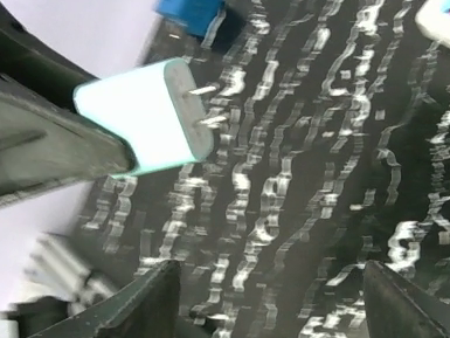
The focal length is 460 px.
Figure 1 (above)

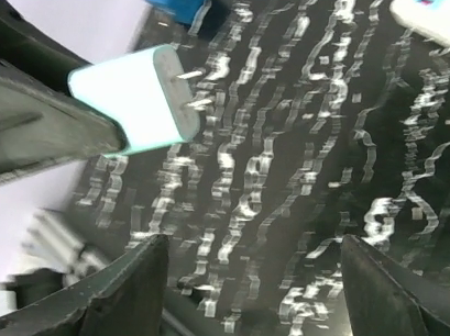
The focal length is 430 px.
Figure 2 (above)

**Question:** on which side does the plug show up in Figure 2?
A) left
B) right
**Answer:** A) left

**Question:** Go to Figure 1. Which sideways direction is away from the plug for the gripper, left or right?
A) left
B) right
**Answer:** B) right

